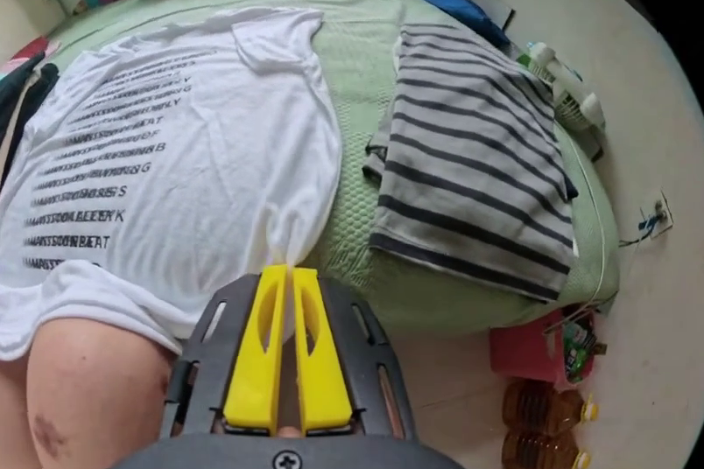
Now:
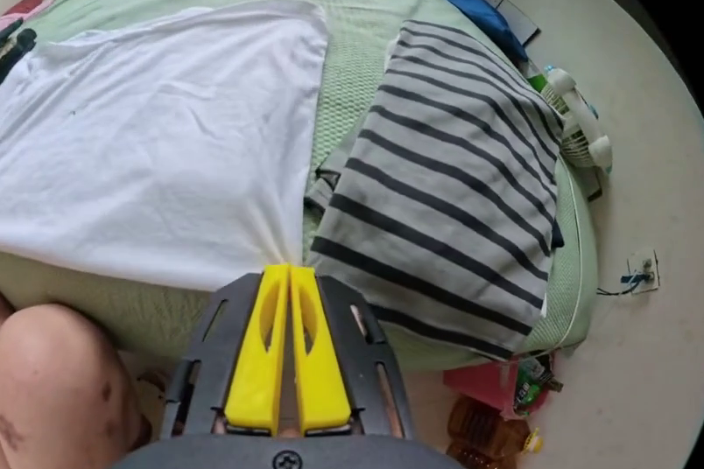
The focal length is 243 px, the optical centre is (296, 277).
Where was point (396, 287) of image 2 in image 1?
[451, 233]
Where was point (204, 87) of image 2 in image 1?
[253, 94]
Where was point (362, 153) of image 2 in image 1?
[400, 130]
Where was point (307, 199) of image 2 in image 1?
[365, 169]
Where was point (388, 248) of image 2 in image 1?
[438, 199]
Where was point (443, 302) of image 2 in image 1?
[492, 243]
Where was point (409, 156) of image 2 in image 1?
[436, 129]
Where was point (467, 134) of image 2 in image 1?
[476, 106]
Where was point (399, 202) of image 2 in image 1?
[438, 164]
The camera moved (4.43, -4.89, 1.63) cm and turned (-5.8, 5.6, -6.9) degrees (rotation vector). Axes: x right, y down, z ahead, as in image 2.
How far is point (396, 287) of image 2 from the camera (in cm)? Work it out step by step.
Match in image 1: (451, 233)
Lens distortion: too large to triangulate
Depth by eye ≈ 17.6 cm
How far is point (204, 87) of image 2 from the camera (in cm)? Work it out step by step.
Match in image 1: (253, 94)
Lens distortion: too large to triangulate
Depth by eye ≈ 17.7 cm
